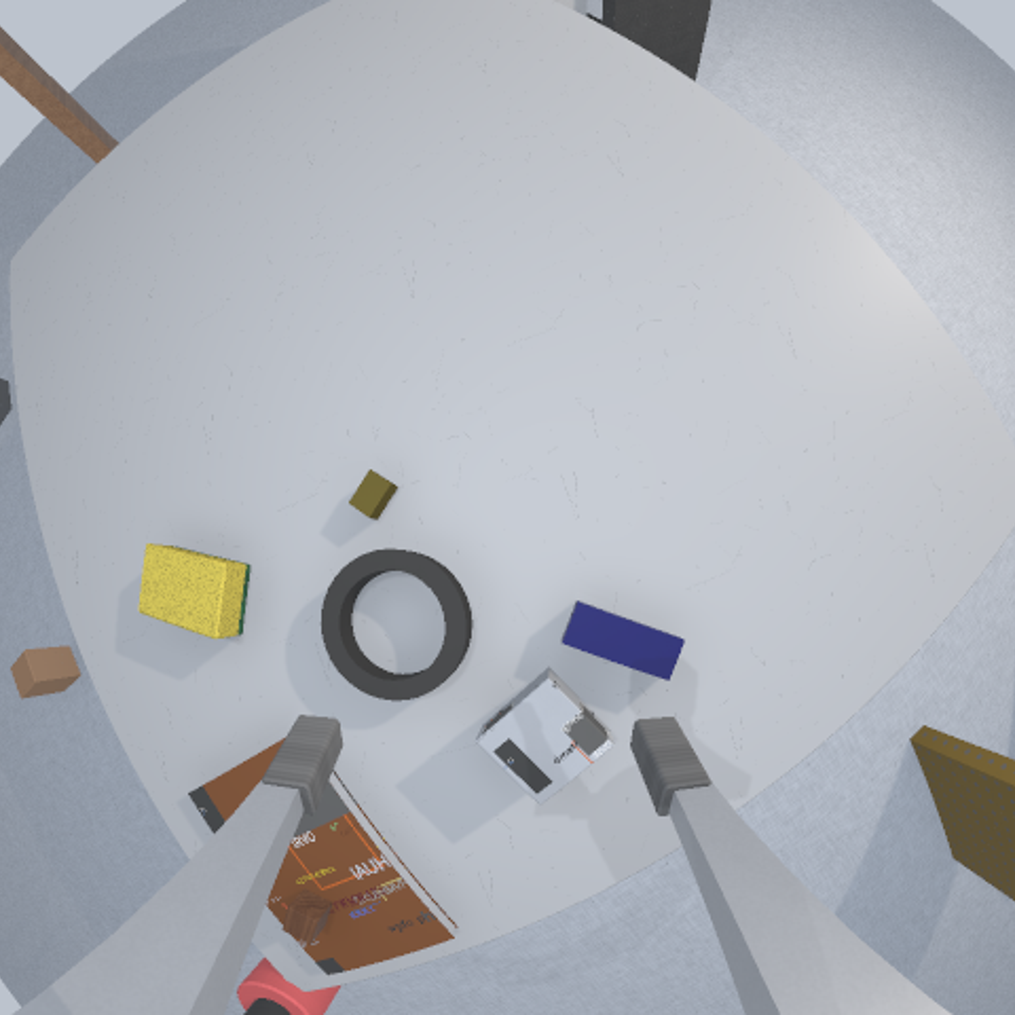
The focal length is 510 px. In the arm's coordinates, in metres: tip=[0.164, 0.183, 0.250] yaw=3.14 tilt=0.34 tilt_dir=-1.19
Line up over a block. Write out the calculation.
Block: pixel (622, 641)
Where the gripper would land: (533, 624)
Gap right in the image ≈ 0.059 m
Gap up in the image ≈ -0.011 m
Image right, in the arm's axes = (cos(yaw), sin(yaw)) = (cos(3.14), sin(3.14)) = (-1.000, 0.002)
Image up, in the arm's axes = (-sin(yaw), cos(yaw)) = (-0.002, -1.000)
Move = gap right × image right + gap up × image up = 0.059 × (-1.000, 0.002) + (-0.011) × (-0.002, -1.000) = (-0.059, 0.011) m
Goal = tip + move = (0.164, 0.183) + (-0.059, 0.011) = (0.105, 0.194) m
Length of the move = √((-0.059)² + 0.011²) = 0.060 m
Lined up before the move (within 0.02 m)? 0.060 ≥ 0.02, so no
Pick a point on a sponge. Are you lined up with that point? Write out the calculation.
Sponge: pixel (195, 591)
Where the gripper would land: (533, 624)
Gap right in the image ≈ -0.253 m
Gap up in the image ≈ 0.016 m
Image right, in the arm's axes = (cos(yaw), sin(yaw)) = (cos(3.14), sin(3.14)) = (-1.000, 0.002)
Image up, in the arm's axes = (-sin(yaw), cos(yaw)) = (-0.002, -1.000)
Move = gap right × image right + gap up × image up = -0.253 × (-1.000, 0.002) + 0.016 × (-0.002, -1.000) = (0.253, -0.017) m
Goal = tip + move = (0.164, 0.183) + (0.253, -0.017) = (0.417, 0.166) m
Length of the move = √(0.253² + (-0.017)²) = 0.254 m
Lined up (within 0.02 m)? 0.254 ≥ 0.02, so no
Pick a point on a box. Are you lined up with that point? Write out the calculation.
Box: pixel (544, 736)
Where the gripper would land: (533, 624)
Gap right in the image ≈ 0.009 m
Gap up in the image ≈ -0.069 m
Image right, in the arm's axes = (cos(yaw), sin(yaw)) = (cos(3.14), sin(3.14)) = (-1.000, 0.002)
Image up, in the arm's axes = (-sin(yaw), cos(yaw)) = (-0.002, -1.000)
Move = gap right × image right + gap up × image up = 0.009 × (-1.000, 0.002) + (-0.069) × (-0.002, -1.000) = (-0.009, 0.069) m
Goal = tip + move = (0.164, 0.183) + (-0.009, 0.069) = (0.155, 0.252) m
Length of the move = √((-0.009)² + 0.069²) = 0.070 m
Lined up (within 0.02 m)? 0.070 ≥ 0.02, so no
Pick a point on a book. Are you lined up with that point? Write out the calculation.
Book: pixel (339, 874)
Where the gripper would land: (533, 624)
Gap right in the image ≈ -0.149 m
Gap up in the image ≈ -0.213 m
Image right, in the arm's axes = (cos(yaw), sin(yaw)) = (cos(3.14), sin(3.14)) = (-1.000, 0.002)
Image up, in the arm's axes = (-sin(yaw), cos(yaw)) = (-0.002, -1.000)
Move = gap right × image right + gap up × image up = -0.149 × (-1.000, 0.002) + (-0.213) × (-0.002, -1.000) = (0.149, 0.213) m
Goal = tip + move = (0.164, 0.183) + (0.149, 0.213) = (0.313, 0.396) m
Length of the move = √(0.149² + 0.213²) = 0.260 m
Lined up (within 0.02 m)? 0.260 ≥ 0.02, so no
